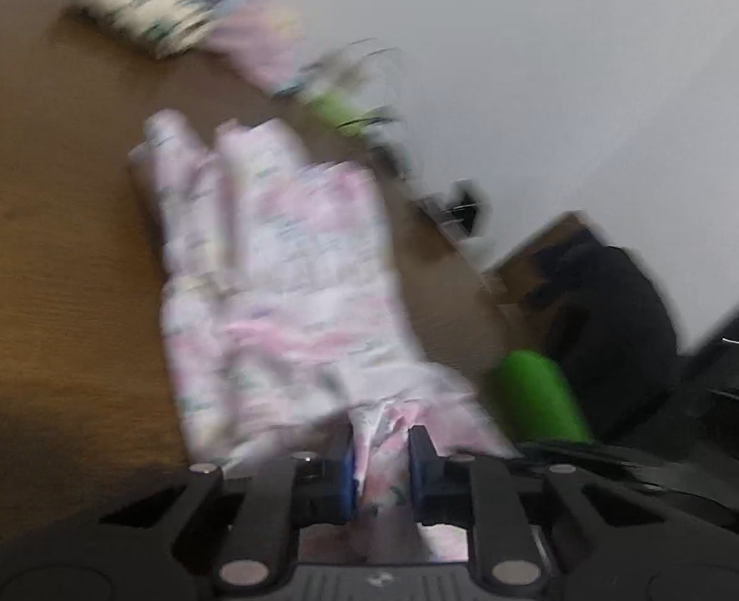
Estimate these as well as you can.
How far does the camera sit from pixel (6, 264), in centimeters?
The camera is 14.4 centimeters from pixel (6, 264).
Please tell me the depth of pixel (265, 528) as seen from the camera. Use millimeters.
Pixel (265, 528) sits about 72 millimeters away.
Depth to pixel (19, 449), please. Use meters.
Its depth is about 0.106 meters.
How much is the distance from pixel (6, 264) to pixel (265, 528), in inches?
About 6.2 inches.
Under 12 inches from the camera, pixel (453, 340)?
No.
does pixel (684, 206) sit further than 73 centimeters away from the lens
Yes.
